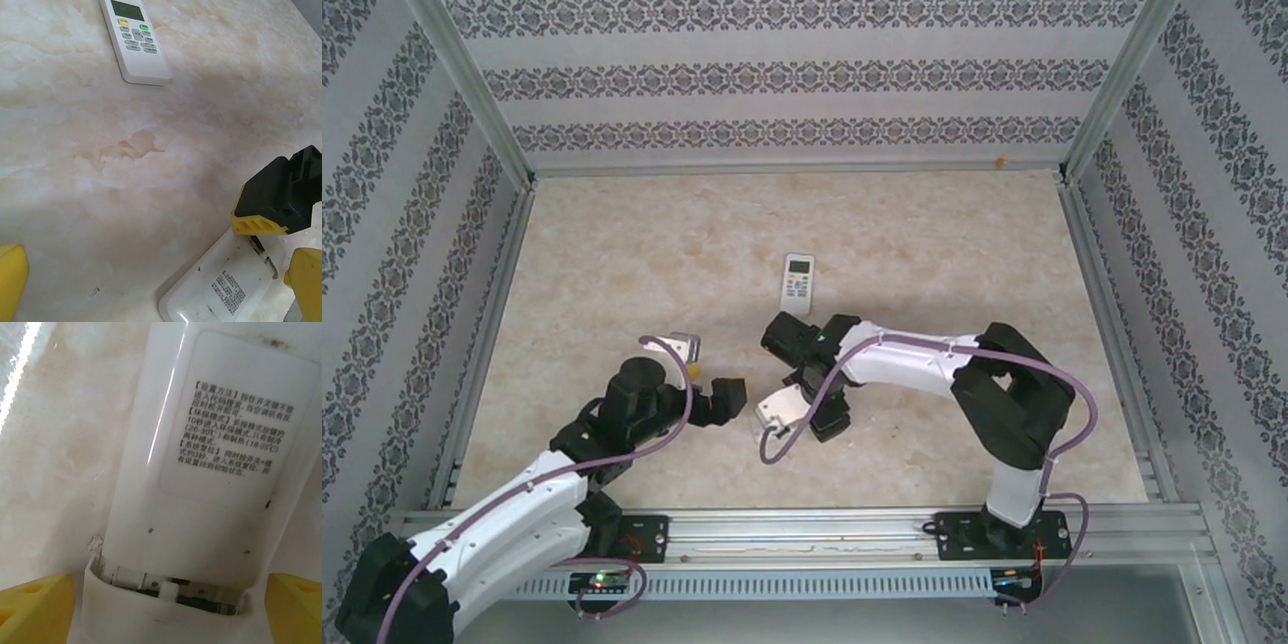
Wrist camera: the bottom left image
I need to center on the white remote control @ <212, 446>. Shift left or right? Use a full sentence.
Relative to my fingers, the white remote control @ <212, 446> is on my right.
